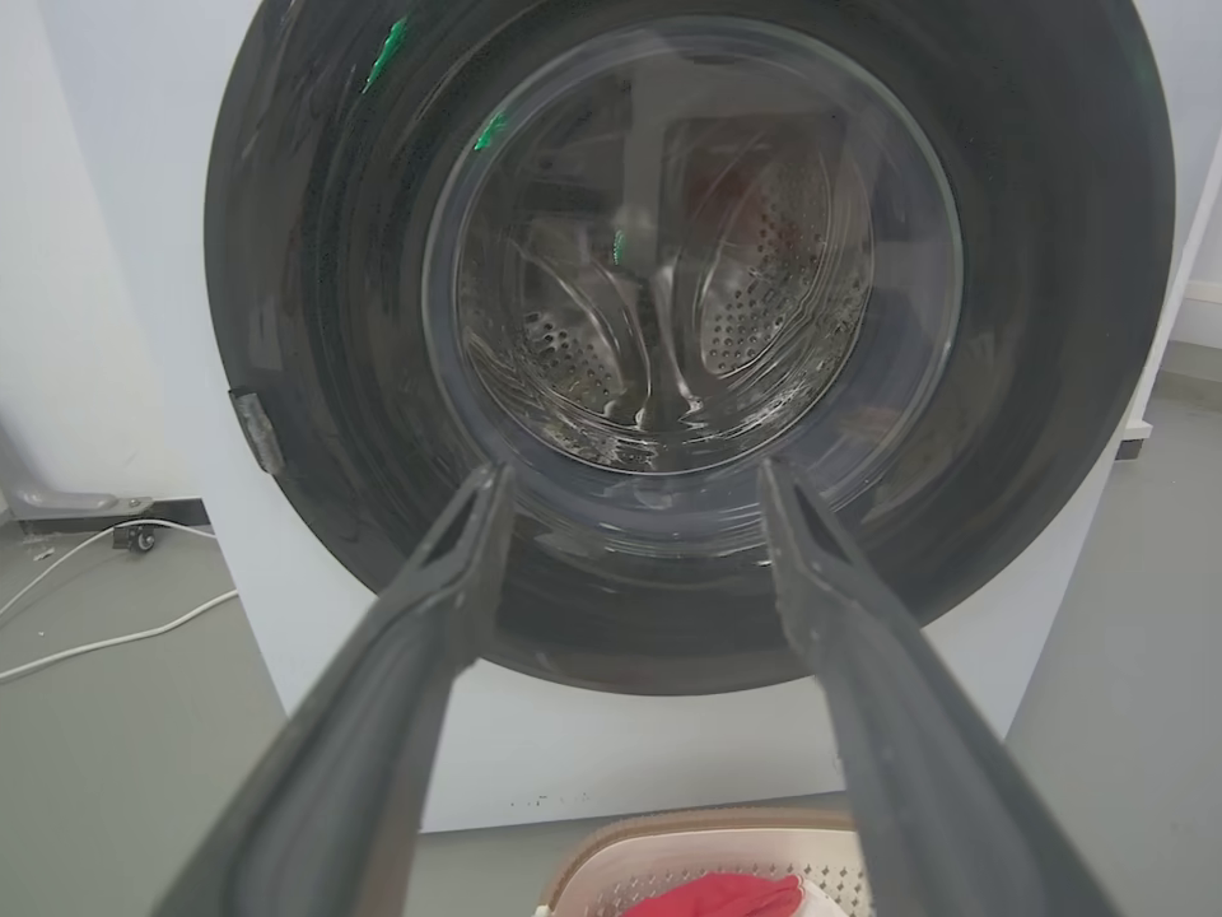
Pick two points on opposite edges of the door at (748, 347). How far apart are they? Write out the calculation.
True span ~ 48.7 cm
Edge pixels: (219, 347), (1147, 347)
Apparent span = 1147 - 219 = 928 px
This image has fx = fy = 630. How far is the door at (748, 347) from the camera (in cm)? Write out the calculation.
Distance from the camera = focal length * true span / apparent span = 630 * 48.7 / 928 = 33.1 cm
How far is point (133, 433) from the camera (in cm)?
95.5
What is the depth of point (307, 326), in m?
0.313
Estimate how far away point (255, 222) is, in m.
0.284
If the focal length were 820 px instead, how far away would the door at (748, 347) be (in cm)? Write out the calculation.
Distance from the camera = focal length * true span / apparent span = 820 * 48.7 / 928 = 43.0 cm
